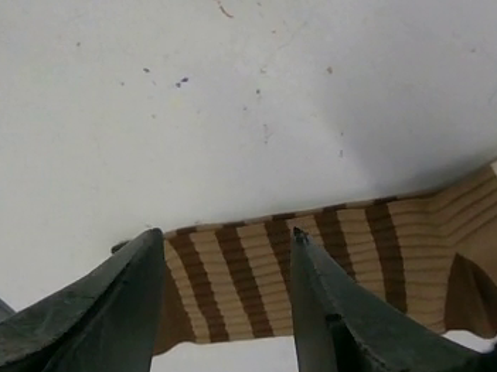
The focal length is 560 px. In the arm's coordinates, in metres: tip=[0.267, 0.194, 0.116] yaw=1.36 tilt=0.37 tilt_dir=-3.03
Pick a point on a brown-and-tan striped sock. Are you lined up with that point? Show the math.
Brown-and-tan striped sock: pixel (480, 255)
Spot straight below the gripper: (265, 94)
Error right in the image ≈ 0.102 m
Error up in the image ≈ -0.070 m
Image right, in the arm's axes = (cos(yaw), sin(yaw)) = (cos(1.36), sin(1.36)) = (0.209, 0.978)
Image up, in the arm's axes = (-sin(yaw), cos(yaw)) = (-0.978, 0.209)
Move = error right × image right + error up × image up = 0.102 × (0.209, 0.978) + (-0.070) × (-0.978, 0.209) = (0.090, 0.085) m
Target = tip + move = (0.267, 0.194) + (0.090, 0.085) = (0.357, 0.279) m
Length of the move = √(0.090² + 0.085²) = 0.124 m
Lined up (within 0.02 m)? 0.124 ≥ 0.02, so no
